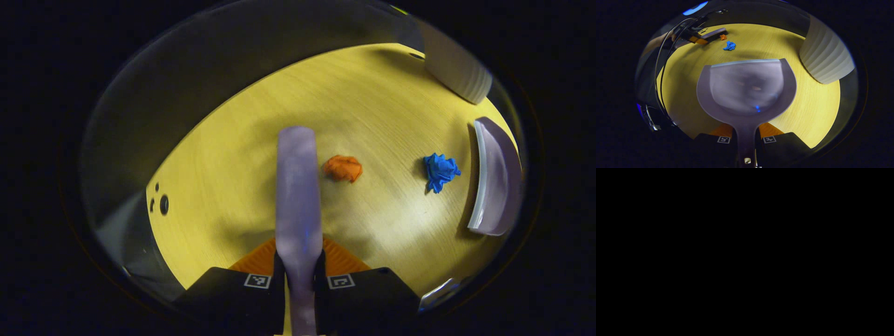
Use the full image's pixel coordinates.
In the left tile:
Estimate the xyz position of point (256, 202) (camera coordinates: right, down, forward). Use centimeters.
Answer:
(-4.8, 4.2, 16.9)

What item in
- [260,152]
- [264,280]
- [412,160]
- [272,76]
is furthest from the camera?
[272,76]

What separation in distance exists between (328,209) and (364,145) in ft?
0.303

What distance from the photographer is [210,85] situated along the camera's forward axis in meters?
0.218

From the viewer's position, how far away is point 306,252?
0.098 metres

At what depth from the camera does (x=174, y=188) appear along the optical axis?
0.224 metres

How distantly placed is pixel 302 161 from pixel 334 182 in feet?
0.170

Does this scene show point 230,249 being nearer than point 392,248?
No

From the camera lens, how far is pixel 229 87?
245 millimetres

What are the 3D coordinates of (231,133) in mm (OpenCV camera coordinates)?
(-109, -70, 220)

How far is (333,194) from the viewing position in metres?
0.152

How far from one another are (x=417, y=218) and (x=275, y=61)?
39.6 cm

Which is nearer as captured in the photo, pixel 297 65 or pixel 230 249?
pixel 230 249

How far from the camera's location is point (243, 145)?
20.4 centimetres

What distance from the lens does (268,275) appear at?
0.244 ft

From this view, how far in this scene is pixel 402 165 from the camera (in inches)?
5.56

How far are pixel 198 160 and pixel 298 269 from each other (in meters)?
0.248
